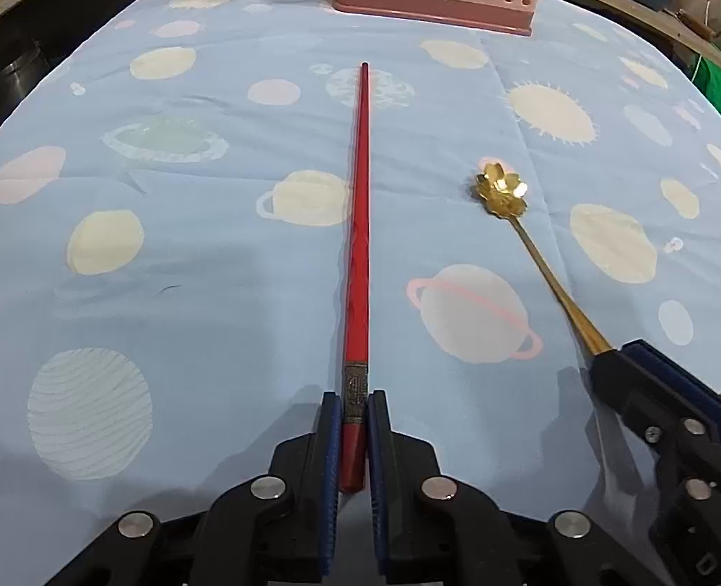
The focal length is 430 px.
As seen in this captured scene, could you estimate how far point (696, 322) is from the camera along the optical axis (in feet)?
0.548

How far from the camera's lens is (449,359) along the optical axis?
14.4 centimetres

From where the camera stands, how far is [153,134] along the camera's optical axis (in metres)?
0.192

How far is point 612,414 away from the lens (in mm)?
137

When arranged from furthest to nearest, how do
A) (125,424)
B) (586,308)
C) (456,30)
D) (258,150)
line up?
(456,30) → (258,150) → (586,308) → (125,424)

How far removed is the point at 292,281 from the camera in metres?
0.154

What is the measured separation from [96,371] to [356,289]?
0.315 ft

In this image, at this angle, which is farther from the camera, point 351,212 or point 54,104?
point 54,104

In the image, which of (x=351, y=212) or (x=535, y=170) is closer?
(x=351, y=212)

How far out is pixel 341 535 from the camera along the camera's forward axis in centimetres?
10.9

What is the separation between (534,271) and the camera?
0.170 meters

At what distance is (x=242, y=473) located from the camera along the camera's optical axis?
0.115 meters

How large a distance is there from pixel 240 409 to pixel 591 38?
1.655 feet

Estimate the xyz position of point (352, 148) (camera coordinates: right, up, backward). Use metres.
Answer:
(-0.004, 0.069, -0.199)

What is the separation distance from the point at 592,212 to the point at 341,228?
131 millimetres

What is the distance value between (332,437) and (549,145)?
0.686ft

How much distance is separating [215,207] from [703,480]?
19.5 centimetres

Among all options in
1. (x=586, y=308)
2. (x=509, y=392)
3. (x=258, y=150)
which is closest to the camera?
(x=509, y=392)

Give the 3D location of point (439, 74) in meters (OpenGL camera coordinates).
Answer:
(0.052, 0.141, -0.253)

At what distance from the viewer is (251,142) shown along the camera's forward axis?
0.636 feet

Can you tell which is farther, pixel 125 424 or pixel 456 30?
pixel 456 30

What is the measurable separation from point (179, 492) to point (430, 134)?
0.196 m

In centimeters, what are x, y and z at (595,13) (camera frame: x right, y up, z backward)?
(35.2, 41.4, -47.4)
